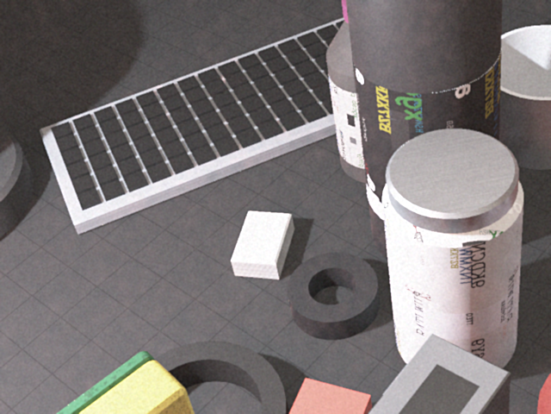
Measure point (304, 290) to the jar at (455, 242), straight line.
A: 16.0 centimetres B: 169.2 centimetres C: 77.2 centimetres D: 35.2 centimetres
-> A: 16.0 centimetres
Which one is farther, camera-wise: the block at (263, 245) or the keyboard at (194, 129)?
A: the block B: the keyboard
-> B: the keyboard
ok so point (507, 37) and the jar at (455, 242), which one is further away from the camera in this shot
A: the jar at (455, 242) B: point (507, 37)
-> B: point (507, 37)
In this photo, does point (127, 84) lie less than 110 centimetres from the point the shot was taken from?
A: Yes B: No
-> A: Yes
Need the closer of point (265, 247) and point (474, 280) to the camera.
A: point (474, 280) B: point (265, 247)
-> A: point (474, 280)
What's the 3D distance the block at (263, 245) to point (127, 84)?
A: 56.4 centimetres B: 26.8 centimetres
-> B: 26.8 centimetres
